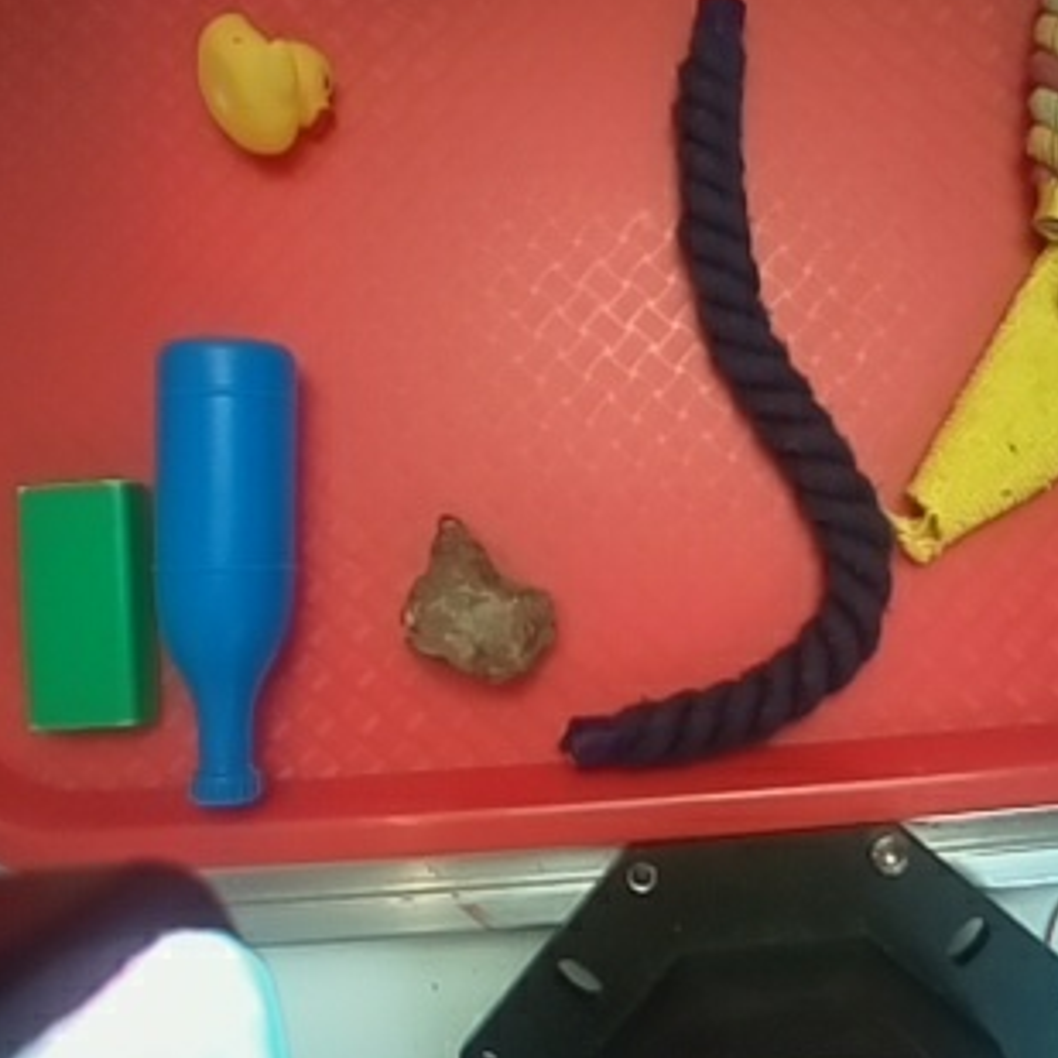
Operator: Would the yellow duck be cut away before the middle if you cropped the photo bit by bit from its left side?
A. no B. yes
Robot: B
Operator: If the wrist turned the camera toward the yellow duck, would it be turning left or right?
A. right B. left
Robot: B
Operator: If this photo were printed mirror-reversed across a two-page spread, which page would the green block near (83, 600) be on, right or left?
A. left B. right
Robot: B
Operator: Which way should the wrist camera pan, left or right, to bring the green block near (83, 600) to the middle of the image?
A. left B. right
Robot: A
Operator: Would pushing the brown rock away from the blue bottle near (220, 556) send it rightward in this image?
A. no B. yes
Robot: B
